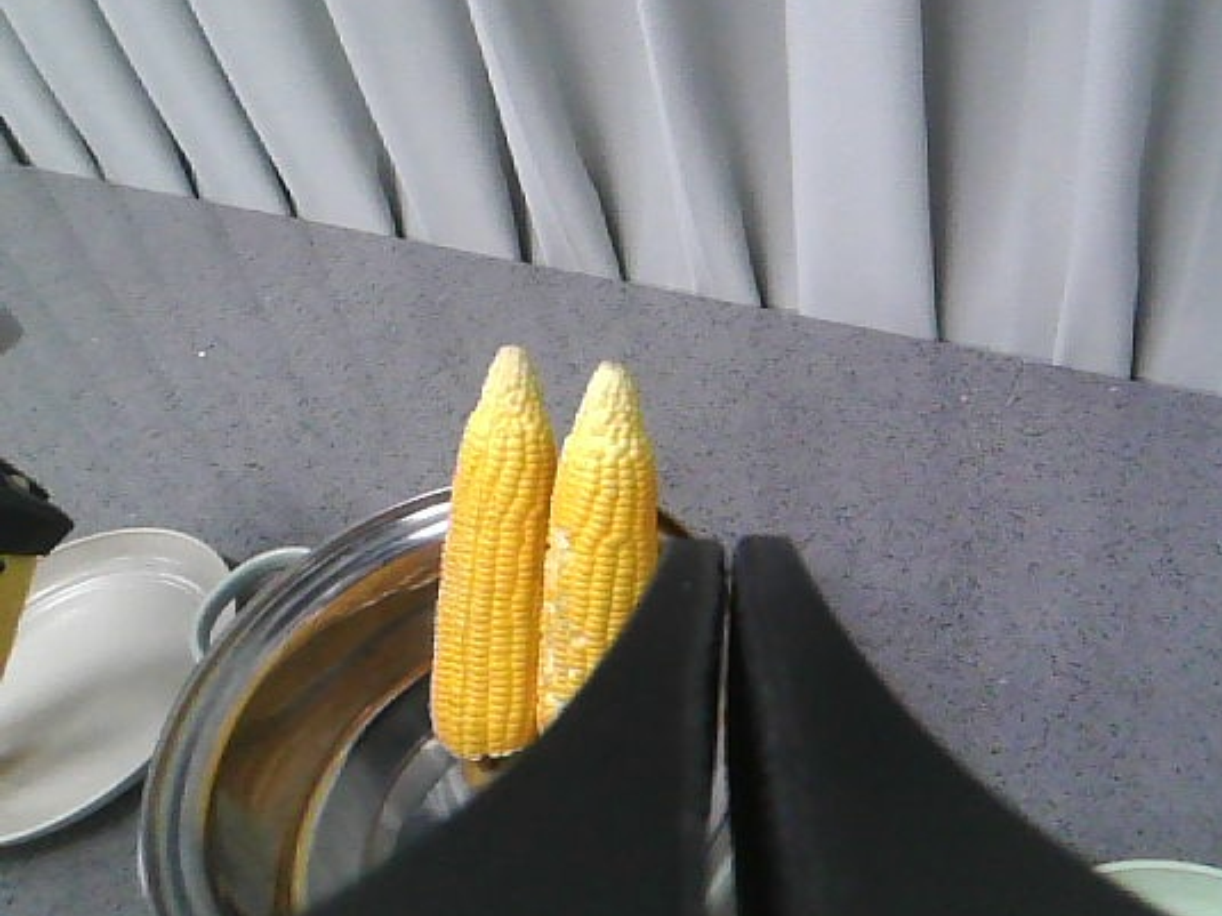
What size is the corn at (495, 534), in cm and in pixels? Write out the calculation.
Actual size: about 17.8 cm
Edges: (480, 756), (508, 348)
Apparent size = sqrt((508 - 480)^2 + (756 - 348)^2) = 409 px
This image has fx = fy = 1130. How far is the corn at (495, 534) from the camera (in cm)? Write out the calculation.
Depth = focal length * actual size / apparent size = 1130 * 17.8 / 409 = 49.2 cm
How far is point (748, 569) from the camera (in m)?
0.107
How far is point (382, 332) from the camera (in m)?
0.869
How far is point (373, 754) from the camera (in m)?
0.519
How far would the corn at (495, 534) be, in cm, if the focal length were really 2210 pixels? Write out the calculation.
Depth = focal length * actual size / apparent size = 2210 * 17.8 / 409 = 96.2 cm
